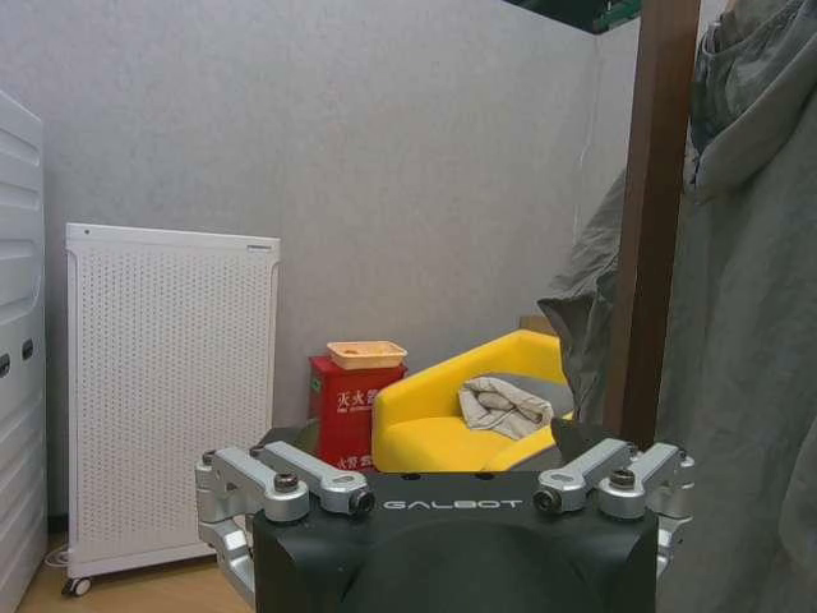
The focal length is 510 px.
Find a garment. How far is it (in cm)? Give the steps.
Pixel: (494, 405)
Edge pixels: (499, 432), (510, 384)
Apparent size = √((510 - 499)² + (432 - 384)²) = 49 px
Physical size ≈ 14.7 cm
Depth = focal length · physical size / apparent size = 510 · 14.7 / 49 = 153.0 cm
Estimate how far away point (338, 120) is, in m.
1.712
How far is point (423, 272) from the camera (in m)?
1.939
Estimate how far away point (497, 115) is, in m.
2.006
